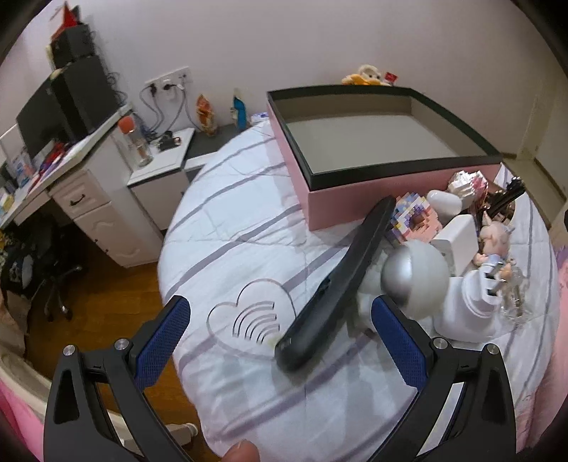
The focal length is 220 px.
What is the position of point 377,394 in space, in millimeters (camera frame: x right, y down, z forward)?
(64, 104, 103)

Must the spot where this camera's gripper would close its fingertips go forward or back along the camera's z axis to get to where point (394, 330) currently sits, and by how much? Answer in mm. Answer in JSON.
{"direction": "back", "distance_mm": 51}

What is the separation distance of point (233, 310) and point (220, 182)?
0.152 m

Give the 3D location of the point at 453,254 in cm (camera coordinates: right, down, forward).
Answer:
(13.7, 1.7, 13.1)

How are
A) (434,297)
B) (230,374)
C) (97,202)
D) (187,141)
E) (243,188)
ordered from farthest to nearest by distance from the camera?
1. (187,141)
2. (97,202)
3. (243,188)
4. (230,374)
5. (434,297)

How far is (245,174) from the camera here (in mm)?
249

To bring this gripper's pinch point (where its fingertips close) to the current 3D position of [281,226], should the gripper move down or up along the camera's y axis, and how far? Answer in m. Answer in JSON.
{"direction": "up", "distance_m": 0.041}

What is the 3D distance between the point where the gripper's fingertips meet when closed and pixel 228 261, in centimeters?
6.5

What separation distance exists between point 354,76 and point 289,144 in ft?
2.890

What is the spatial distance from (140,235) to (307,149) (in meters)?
0.953

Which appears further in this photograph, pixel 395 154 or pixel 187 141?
pixel 187 141

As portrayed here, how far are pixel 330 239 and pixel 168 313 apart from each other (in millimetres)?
139

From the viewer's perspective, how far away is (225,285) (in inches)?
6.49

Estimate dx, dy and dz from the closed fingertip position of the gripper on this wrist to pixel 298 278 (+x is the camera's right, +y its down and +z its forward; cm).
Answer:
(1.5, -0.1, 3.3)

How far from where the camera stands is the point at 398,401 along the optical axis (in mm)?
96

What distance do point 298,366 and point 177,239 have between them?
0.535ft

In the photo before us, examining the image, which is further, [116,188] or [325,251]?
[116,188]

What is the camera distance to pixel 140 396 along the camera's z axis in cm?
4.0

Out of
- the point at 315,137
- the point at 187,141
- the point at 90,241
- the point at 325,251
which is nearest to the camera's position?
the point at 325,251

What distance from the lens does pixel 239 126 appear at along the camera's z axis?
947 millimetres

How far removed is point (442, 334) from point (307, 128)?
30.8cm

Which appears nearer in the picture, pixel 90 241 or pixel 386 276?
pixel 386 276

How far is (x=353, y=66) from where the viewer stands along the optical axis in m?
0.873

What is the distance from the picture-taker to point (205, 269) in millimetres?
175

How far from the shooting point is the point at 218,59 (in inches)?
30.70

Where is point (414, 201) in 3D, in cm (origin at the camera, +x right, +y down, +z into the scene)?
(11.8, -2.8, 16.3)

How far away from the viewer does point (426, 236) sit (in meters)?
0.153
